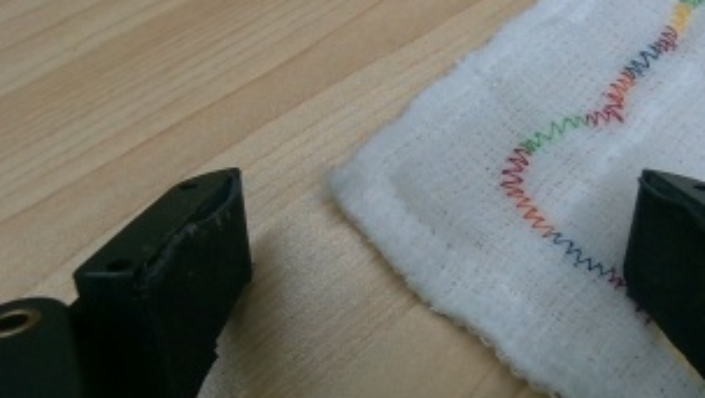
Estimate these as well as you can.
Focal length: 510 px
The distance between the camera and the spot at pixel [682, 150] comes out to 11 cm.
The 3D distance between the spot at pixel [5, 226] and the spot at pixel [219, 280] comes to 6 cm.
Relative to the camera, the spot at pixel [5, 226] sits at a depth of 11 cm.
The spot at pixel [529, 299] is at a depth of 10 cm.
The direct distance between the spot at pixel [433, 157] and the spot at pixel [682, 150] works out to 6 cm.
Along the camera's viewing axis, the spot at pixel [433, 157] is 11 cm out.
